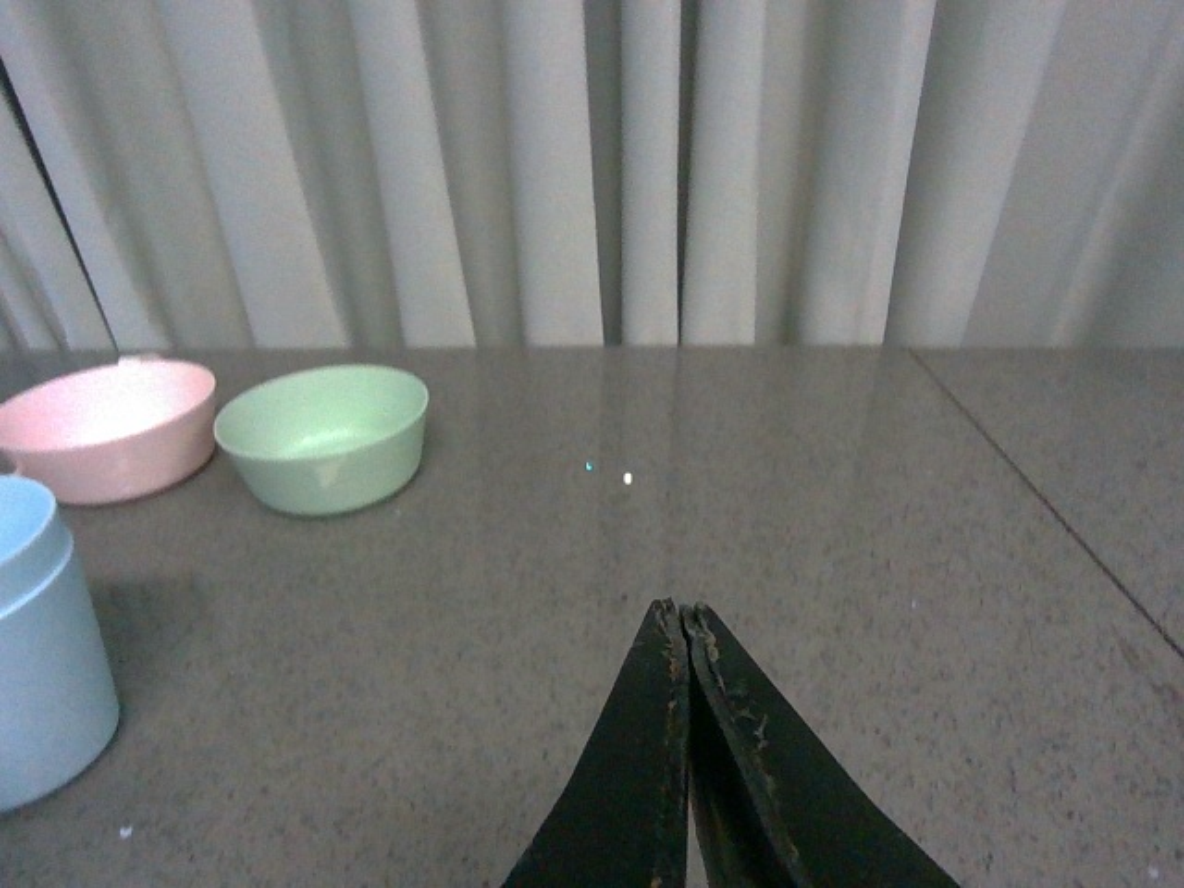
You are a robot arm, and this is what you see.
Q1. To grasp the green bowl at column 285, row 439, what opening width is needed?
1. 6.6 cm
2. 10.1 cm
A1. 2.

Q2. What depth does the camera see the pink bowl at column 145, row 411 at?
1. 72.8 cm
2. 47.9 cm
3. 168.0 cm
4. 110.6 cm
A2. 2.

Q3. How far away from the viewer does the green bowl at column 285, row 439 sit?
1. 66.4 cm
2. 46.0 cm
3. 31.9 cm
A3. 2.

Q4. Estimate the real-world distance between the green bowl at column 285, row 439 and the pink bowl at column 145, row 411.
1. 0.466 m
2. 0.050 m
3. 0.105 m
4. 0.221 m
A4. 3.

